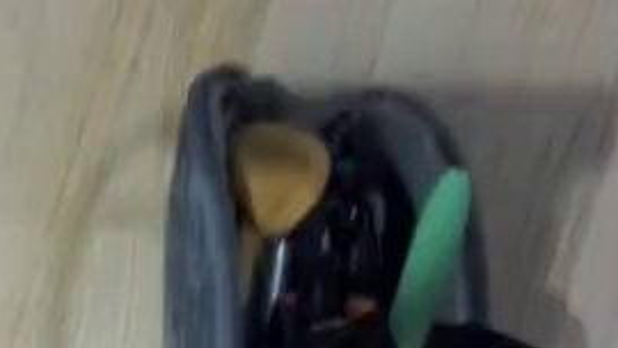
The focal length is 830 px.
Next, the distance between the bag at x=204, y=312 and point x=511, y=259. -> 13.4 cm.
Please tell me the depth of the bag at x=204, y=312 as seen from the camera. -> 23.4 cm.
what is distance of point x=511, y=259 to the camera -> 31.8 cm.
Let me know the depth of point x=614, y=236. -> 31.7 cm.
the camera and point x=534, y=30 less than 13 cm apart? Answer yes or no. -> No.
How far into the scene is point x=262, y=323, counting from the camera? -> 28.6 cm.
